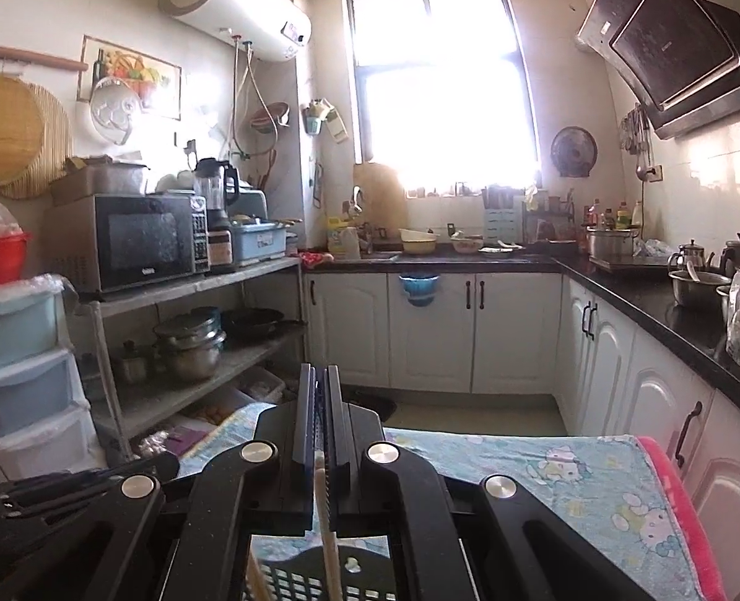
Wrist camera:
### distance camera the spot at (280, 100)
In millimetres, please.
It's 1974 millimetres away.

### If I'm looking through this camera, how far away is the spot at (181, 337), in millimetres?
It's about 1143 millimetres away.

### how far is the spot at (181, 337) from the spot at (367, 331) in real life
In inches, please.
About 37.2 inches, straight-line.

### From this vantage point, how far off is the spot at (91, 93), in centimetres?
That's 97.0 centimetres.

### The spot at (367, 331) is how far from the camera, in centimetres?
Depth: 187.0 centimetres.

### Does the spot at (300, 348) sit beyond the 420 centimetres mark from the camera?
No.

